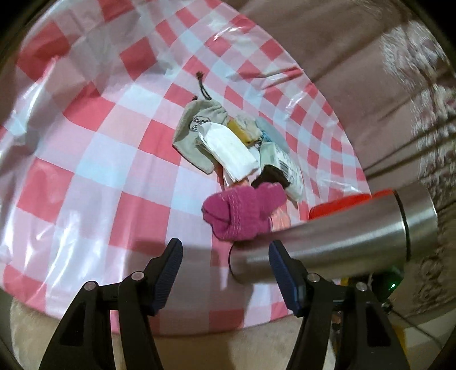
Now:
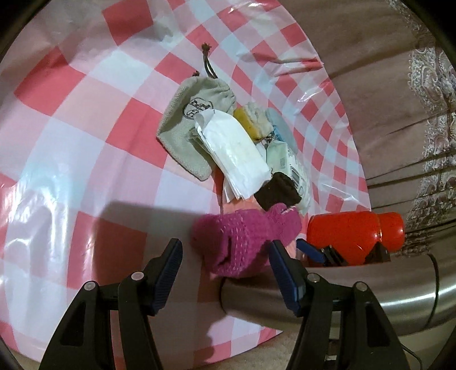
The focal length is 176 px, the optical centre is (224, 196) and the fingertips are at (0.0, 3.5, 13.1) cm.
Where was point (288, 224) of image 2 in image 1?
[273, 194]
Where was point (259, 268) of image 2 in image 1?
[254, 228]
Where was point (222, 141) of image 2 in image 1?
[218, 143]
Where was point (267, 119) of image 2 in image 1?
[256, 126]
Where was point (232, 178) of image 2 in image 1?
[228, 167]
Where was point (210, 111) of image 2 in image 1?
[207, 123]
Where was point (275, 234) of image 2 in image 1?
[263, 201]
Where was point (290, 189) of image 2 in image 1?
[278, 176]
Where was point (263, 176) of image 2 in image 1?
[251, 164]
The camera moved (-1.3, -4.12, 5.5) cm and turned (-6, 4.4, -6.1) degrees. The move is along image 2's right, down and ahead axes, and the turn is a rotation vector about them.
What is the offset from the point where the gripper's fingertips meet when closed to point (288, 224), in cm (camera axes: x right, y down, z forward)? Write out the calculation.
Same point in image 1: (273, 194)
Lens distortion: small
Corrected for the turn = (273, 194) rotated by (6, -4.4, 6.1) degrees = (260, 180)
Disparity in y = 180 − 224 = -44 px
Pixels from centre = 180 − 196 = -16 px
Depth = (focal length × move down − pixels from centre × move ahead) ÷ disparity = (176 × (-4.12) − (-16) × 5.5) ÷ (-44) = (-725.12 − (-88)) ÷ (-44) = -637.12 ÷ (-44) = 14.5 cm
Right of the camera ≈ 5.6 cm
Down from the camera ≈ 2.5 cm
Offset = (right, down, depth) − fingertips = (5.6, 2.5, 14.5) − (0.0, 3.5, 13.1) = (5.6, -1.0, 1.4) cm
Between the fingers? no
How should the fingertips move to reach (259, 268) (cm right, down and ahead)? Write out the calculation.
Same point in image 1: (254, 228)
Lens distortion: too large to triangulate
Depth by eye ≈ 13.1 cm
Right of the camera ≈ 2.8 cm
Down from the camera ≈ 5.8 cm
Offset = (right, down, depth) − fingertips = (2.8, 5.8, 13.1) − (0.0, 3.5, 13.1) = (2.8, 2.3, 0.0) cm
Between the fingers? no
